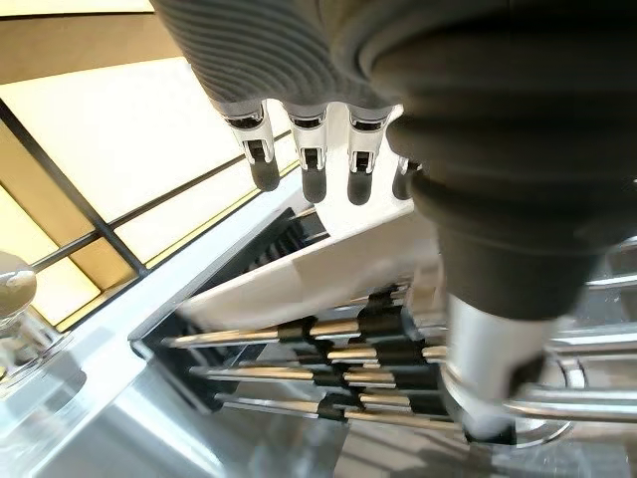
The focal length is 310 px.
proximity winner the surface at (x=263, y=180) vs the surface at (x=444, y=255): surface at (x=444, y=255)
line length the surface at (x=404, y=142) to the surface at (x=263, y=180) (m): 0.108
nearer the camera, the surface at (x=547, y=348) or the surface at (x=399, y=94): surface at (x=399, y=94)
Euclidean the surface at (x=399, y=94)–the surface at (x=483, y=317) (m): 0.055
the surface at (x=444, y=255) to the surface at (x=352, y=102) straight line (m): 0.048
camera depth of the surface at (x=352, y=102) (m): 0.085
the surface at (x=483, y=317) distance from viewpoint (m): 0.077
